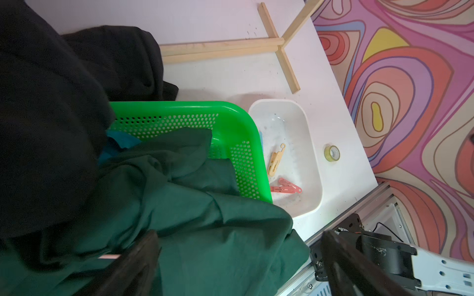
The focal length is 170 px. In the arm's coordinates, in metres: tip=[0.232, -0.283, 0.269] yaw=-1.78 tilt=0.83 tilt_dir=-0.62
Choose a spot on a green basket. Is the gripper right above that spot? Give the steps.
Green basket: pixel (246, 122)
Where the gripper would land: (193, 213)
Gap right in the image ≈ 0.086 m
Gap up in the image ≈ 0.143 m
Image right, in the arm's axes = (cos(yaw), sin(yaw)) = (cos(-1.78), sin(-1.78)) = (-0.208, -0.978)
Image up, in the arm's axes = (-sin(yaw), cos(yaw)) = (0.978, -0.208)
Move = gap right × image right + gap up × image up = 0.086 × (-0.208, -0.978) + 0.143 × (0.978, -0.208) = (0.122, -0.114) m
Goal = tip + move = (0.232, -0.283) + (0.122, -0.114) = (0.354, -0.397) m
Length of the move = √(0.122² + (-0.114)²) = 0.167 m
Lined up (within 0.02 m)? 0.167 ≥ 0.02, so no
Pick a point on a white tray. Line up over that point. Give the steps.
White tray: pixel (315, 179)
Where the gripper would land: (193, 213)
Gap right in the image ≈ 0.283 m
Gap up in the image ≈ 0.055 m
Image right, in the arm's axes = (cos(yaw), sin(yaw)) = (cos(-1.78), sin(-1.78)) = (-0.208, -0.978)
Image up, in the arm's axes = (-sin(yaw), cos(yaw)) = (0.978, -0.208)
Move = gap right × image right + gap up × image up = 0.283 × (-0.208, -0.978) + 0.055 × (0.978, -0.208) = (-0.005, -0.288) m
Goal = tip + move = (0.232, -0.283) + (-0.005, -0.288) = (0.227, -0.571) m
Length of the move = √((-0.005)² + (-0.288)²) = 0.288 m
Lined up before the move (within 0.02 m)? 0.288 ≥ 0.02, so no
